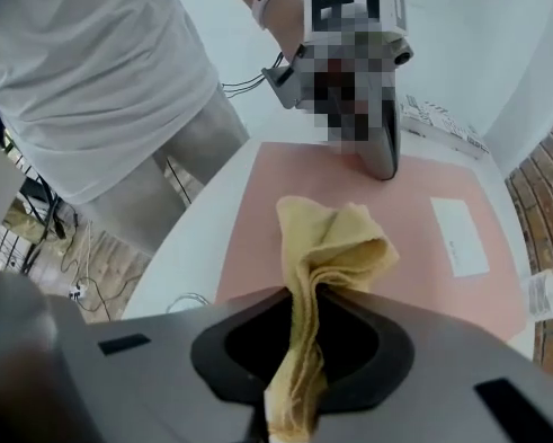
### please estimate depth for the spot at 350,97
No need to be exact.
10cm

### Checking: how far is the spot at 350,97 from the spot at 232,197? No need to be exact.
19cm

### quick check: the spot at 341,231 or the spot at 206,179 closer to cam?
The spot at 341,231

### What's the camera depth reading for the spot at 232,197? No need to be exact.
24cm

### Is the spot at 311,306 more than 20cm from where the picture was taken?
No

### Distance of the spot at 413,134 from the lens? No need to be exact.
28cm

